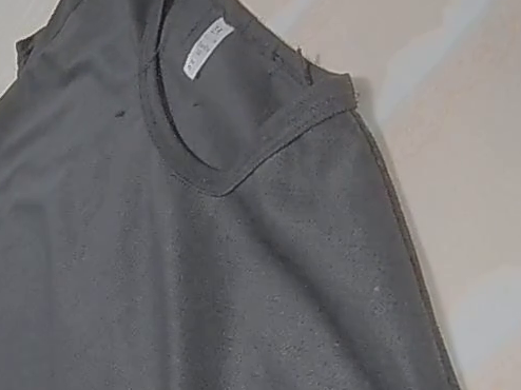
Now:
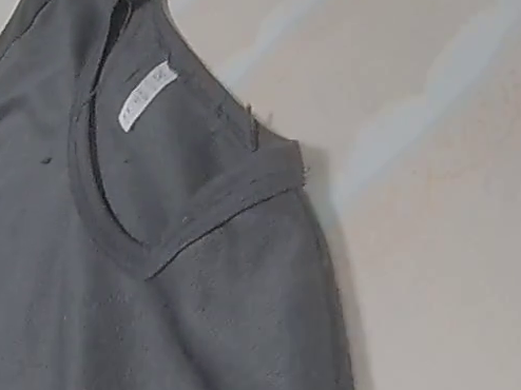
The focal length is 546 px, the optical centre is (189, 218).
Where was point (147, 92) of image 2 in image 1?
[207, 44]
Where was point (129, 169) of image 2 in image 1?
[199, 110]
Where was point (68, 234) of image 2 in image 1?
[150, 171]
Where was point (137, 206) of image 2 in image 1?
[211, 140]
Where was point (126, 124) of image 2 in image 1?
[191, 74]
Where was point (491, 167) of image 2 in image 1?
[495, 79]
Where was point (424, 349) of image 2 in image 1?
[451, 218]
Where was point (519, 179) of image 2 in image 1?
[515, 86]
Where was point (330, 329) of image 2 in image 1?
[379, 211]
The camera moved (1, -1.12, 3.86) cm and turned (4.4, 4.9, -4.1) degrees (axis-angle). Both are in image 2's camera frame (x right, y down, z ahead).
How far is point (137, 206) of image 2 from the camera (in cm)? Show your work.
In image 1: (211, 140)
Lens distortion: small
Without the rotation = (211, 140) rotated by (-4.4, -4.9, 4.1) degrees = (168, 182)
Shift in x = 168 - 137 = 31 px
Pixels from centre = 168 - 189 = -21 px
Depth = (focal length · move right - pixels from centre · move ahead) / shift = (546 · 1 - (-21) · 3.86) / 31 = (546 - (-81.06)) / 31 = 627.06 / 31 = 20.2 cm
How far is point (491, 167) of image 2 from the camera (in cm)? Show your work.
In image 1: (495, 79)
Lens distortion: too large to triangulate
Depth by eye ≈ 10.9 cm
